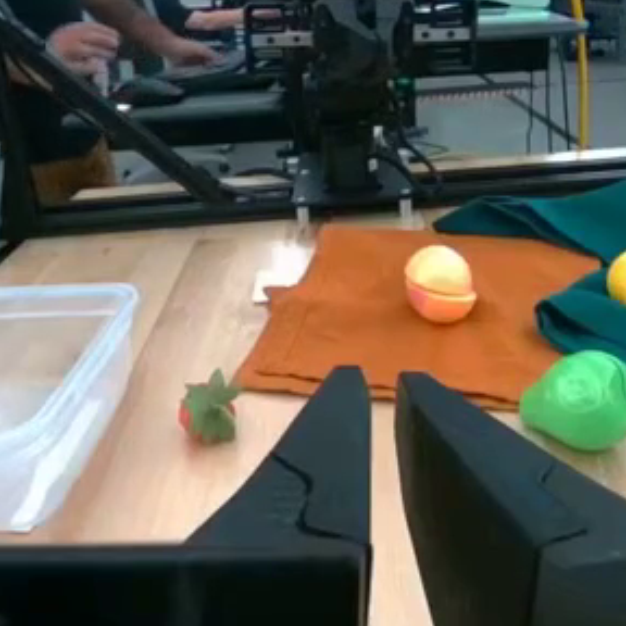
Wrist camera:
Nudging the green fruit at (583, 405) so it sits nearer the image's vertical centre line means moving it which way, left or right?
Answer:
left
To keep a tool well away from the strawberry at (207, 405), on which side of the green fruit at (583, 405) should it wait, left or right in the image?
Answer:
right
